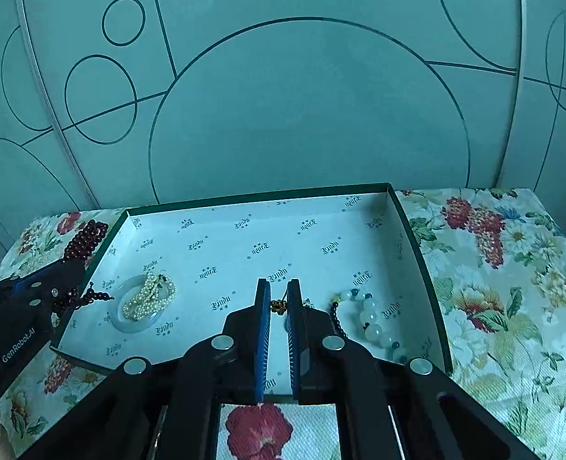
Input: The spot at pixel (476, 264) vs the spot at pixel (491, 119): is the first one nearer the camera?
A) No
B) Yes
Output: B
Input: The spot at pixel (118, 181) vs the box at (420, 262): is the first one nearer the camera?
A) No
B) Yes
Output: A
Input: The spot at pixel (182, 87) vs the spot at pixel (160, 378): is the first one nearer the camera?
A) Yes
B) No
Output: B
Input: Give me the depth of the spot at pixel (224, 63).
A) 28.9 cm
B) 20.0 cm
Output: A
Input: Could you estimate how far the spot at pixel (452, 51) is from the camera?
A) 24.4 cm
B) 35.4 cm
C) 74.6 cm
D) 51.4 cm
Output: A
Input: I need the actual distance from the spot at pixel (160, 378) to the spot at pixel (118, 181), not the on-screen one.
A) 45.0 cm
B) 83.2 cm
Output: A
